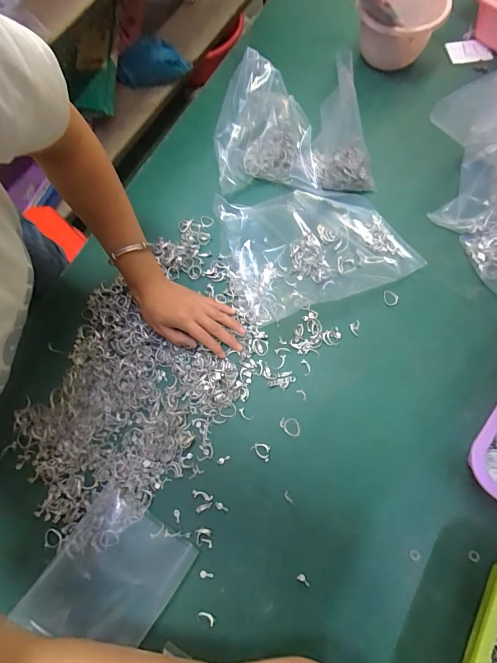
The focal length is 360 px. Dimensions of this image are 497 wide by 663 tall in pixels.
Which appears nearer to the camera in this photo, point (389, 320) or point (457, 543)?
point (457, 543)

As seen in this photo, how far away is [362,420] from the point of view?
47.0cm

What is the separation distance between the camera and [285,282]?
21.07 inches

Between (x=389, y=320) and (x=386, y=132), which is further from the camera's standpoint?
(x=386, y=132)

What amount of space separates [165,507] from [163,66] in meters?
1.430

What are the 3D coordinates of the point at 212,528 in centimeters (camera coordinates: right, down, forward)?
(-4.4, 24.1, 43.8)

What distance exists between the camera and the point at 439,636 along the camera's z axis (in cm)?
38.7

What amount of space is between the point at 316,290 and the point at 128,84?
136.4 centimetres

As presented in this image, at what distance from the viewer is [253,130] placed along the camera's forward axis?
0.594 meters

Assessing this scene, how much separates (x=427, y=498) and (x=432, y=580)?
0.085 metres

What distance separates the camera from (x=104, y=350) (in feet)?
1.658

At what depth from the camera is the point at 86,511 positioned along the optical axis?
0.445 metres

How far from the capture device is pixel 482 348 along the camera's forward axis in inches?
19.51

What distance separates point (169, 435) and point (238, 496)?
11.6 centimetres

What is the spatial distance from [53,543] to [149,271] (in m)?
0.358

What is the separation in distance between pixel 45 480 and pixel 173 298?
0.285 m

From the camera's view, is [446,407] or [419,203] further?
[419,203]

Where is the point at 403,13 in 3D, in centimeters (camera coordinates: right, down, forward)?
(26.6, -54.4, 61.2)

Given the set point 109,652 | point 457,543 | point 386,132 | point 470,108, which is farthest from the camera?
point 386,132

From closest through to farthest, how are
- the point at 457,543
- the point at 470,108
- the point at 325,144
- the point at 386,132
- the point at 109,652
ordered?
the point at 109,652 < the point at 457,543 < the point at 470,108 < the point at 325,144 < the point at 386,132

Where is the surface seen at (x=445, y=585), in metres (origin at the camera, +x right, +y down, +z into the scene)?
(0.223, 0.289, 0.406)

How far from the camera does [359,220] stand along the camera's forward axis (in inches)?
22.42

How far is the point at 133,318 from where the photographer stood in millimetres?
519
